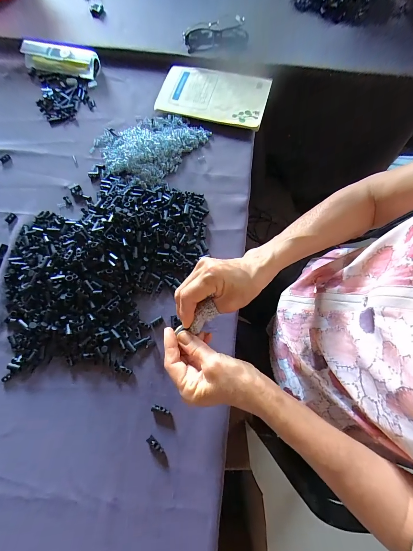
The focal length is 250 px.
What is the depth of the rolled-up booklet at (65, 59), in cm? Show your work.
Opposite edges: (20, 52), (101, 66)
Actual size ≈ 17.1 cm
Size in pixels = √((101 − 20)² + (66 − 52)²) = 82 px
Distance from the camera = focal length × actual size ÷ size in pixels = 250 × 17.1 ÷ 82 = 52.1 cm
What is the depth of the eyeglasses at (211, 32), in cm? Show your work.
Opposite edges: (182, 38), (246, 30)
Actual size ≈ 13.2 cm
Size in pixels = √((246 − 182)² + (38 − 30)²) = 64 px
Distance from the camera = focal length × actual size ÷ size in pixels = 250 × 13.2 ÷ 64 = 51.6 cm
